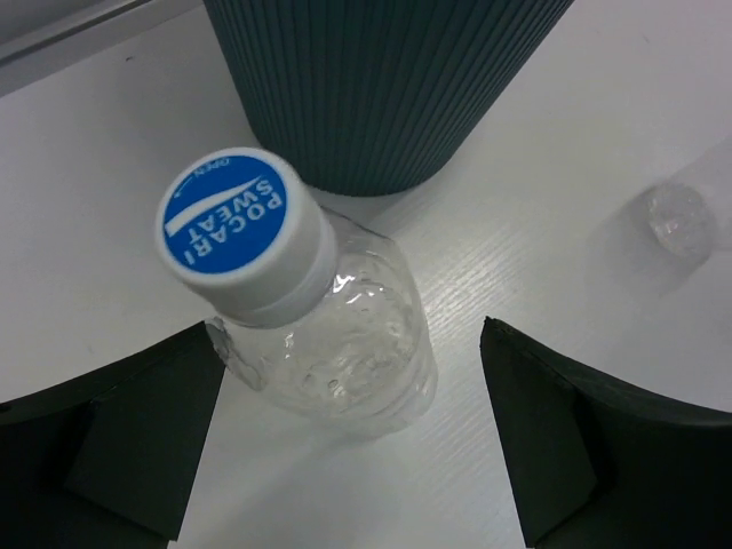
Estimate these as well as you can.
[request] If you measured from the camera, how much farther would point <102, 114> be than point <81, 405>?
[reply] Around 223 mm.
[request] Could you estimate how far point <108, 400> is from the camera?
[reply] Around 83 mm.
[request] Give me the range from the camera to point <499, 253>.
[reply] Around 311 mm.
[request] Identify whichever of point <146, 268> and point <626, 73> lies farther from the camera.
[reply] Point <626, 73>.
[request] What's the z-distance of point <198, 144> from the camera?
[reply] Around 305 mm.
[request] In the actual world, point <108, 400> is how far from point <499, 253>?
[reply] Around 269 mm.
